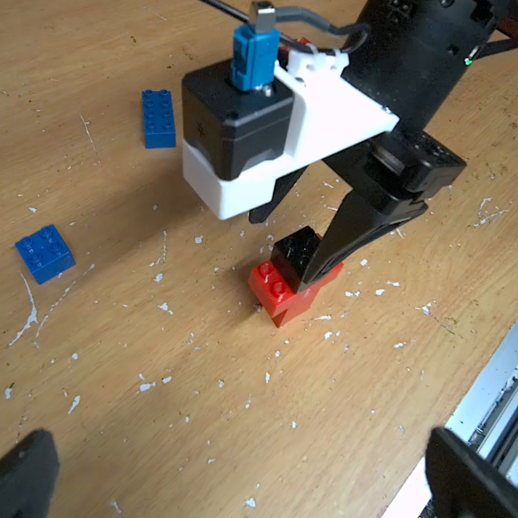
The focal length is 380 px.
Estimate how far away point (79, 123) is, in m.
0.400
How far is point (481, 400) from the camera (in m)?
0.302
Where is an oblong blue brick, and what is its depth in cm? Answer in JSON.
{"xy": [158, 118], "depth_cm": 39.0}
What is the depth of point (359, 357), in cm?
30.4
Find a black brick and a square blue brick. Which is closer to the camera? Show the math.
Black brick: pixel (292, 249), depth ≈ 25.0 cm
Square blue brick: pixel (46, 254), depth ≈ 29.7 cm
Depths: 25.0 < 29.7
Closer: black brick
